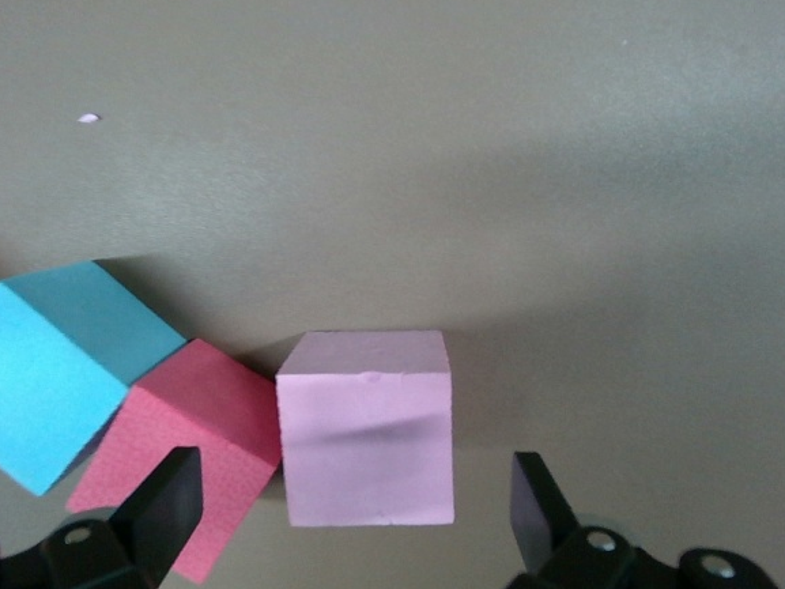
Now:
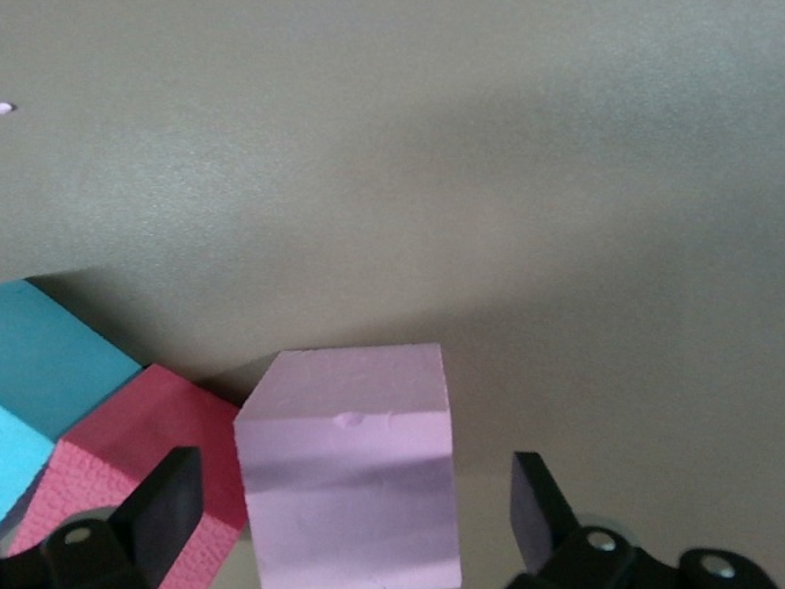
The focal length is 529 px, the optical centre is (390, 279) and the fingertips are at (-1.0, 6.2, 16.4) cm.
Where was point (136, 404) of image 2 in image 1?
[187, 367]
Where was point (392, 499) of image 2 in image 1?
[400, 445]
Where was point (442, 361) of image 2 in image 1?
[444, 341]
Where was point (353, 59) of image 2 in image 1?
[380, 92]
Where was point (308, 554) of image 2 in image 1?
[329, 490]
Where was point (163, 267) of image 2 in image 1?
[212, 256]
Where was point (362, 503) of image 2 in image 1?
[376, 448]
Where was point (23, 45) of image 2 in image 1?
[111, 68]
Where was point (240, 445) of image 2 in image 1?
[280, 394]
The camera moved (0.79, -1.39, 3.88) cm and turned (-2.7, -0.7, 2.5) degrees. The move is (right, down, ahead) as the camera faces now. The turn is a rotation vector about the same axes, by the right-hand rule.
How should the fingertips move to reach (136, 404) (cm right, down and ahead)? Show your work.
Match in image 1: (187, 367)
Lens distortion: small
Corrected for the turn = (187, 367) rotated by (2.7, 0.7, -2.5) degrees = (199, 350)
Shift in x = 199 − 136 = 63 px
Pixels from centre = 199 − 390 = -191 px
Depth = (focal length × move right − pixels from centre × move ahead) ÷ shift = (529 × 0.79 − (-191) × 3.88) ÷ 63 = (417.91 − (-741.08)) ÷ 63 = 1158.99 ÷ 63 = 18.4 cm
Right of the camera = (x − centre x) × depth ÷ focal length = (136 − 390) × 18.4 ÷ 529 = -8.8 cm
Down from the camera = (y − centre y) × depth ÷ focal length = (404 − 279) × 18.4 ÷ 529 = 4.3 cm
From the fingertips = (right, down, depth) − fingertips = (-8.8, 4.3, 18.4) − (-1.0, 6.2, 16.4) = (-7.8, -1.9, 2.0) cm
Between the fingers? no
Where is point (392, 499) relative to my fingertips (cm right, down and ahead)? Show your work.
Match in image 1: (400, 445)
Lens distortion: small
Corrected for the turn = (400, 445) rotated by (2.7, 0.7, -2.5) degrees = (413, 417)
Shift in y = 417 − 499 = -82 px
Pixels from centre = 417 − 279 = 138 px
Depth = (focal length × move down − pixels from centre × move ahead) ÷ shift = (529 × (-1.39) − 138 × 3.88) ÷ (-82) = (-735.31 − 535.44) ÷ (-82) = -1270.75 ÷ (-82) = 15.5 cm
Right of the camera = (x − centre x) × depth ÷ focal length = (392 − 390) × 15.5 ÷ 529 = 0.1 cm
Down from the camera = (y − centre y) × depth ÷ focal length = (499 − 279) × 15.5 ÷ 529 = 6.4 cm
From the fingertips = (right, down, depth) − fingertips = (0.1, 6.4, 15.5) − (-1.0, 6.2, 16.4) = (1.1, 0.2, -0.9) cm
Between the fingers? yes
